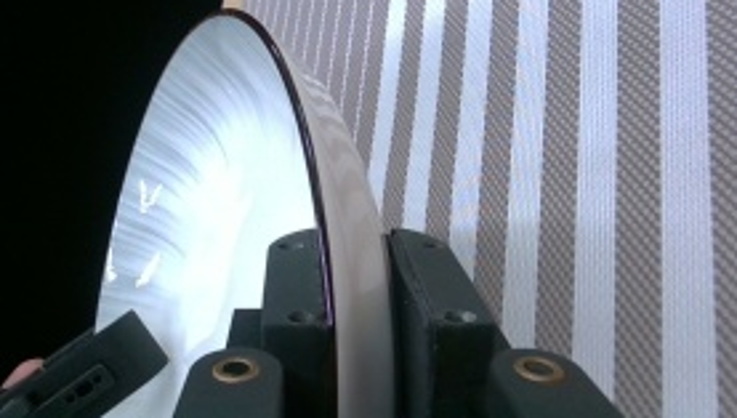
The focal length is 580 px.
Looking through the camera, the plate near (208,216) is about 21.4 centimetres away.
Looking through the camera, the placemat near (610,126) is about 17.5 centimetres away.
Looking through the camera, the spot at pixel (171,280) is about 22.0 centimetres away.
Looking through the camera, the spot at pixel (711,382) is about 13.7 centimetres away.
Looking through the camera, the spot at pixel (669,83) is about 16.7 centimetres away.
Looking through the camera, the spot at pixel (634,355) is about 15.0 centimetres away.
